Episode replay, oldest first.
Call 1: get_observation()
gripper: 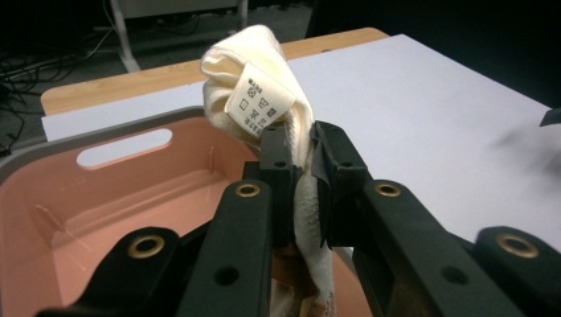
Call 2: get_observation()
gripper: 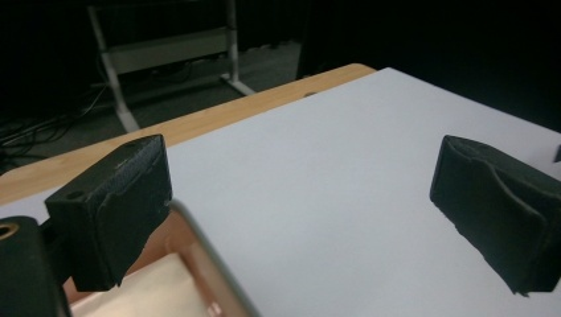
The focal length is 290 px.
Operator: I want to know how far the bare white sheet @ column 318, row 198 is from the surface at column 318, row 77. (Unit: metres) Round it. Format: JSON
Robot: {"answer_m": 0.44}
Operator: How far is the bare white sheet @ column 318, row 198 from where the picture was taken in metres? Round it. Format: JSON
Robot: {"answer_m": 0.38}
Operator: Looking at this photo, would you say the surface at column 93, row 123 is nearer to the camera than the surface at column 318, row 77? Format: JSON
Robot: {"answer": false}
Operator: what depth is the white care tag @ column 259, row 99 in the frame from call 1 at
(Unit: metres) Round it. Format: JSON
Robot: {"answer_m": 0.10}
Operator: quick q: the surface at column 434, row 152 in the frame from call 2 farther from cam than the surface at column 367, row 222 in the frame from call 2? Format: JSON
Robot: {"answer": true}
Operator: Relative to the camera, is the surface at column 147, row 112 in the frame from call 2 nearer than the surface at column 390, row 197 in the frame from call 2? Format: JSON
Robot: {"answer": false}
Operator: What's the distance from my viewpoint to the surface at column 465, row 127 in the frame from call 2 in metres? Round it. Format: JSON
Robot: {"answer_m": 0.54}
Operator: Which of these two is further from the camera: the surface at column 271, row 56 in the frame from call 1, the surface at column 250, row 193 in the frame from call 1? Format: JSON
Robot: {"answer": "surface at column 271, row 56 in the frame from call 1"}
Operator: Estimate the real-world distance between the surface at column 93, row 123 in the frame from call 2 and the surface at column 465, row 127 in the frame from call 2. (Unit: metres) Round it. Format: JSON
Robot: {"answer_m": 1.86}
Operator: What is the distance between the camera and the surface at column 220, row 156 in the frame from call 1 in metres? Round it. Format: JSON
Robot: {"answer_m": 0.32}
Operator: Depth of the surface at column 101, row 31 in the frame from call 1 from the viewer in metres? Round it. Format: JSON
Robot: {"answer_m": 1.91}
